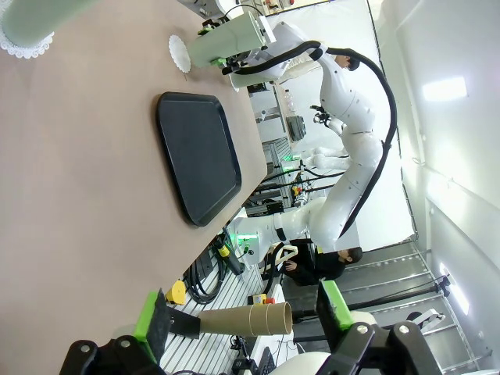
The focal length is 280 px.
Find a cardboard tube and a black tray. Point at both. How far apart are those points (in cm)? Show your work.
Cardboard tube: at (278, 312), depth ≈ 64.7 cm
Black tray: at (191, 123), depth ≈ 59.6 cm
Offset across the image ≈ 48.3 cm
Depth offset = 64.7 − 59.6 = 5.1 cm
Distance = √(offset across the image² + depth offset²) = √(48.3² + 5.1²) = 48.6 cm
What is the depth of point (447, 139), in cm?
273.1
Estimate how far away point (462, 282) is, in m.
2.741
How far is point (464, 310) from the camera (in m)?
2.656
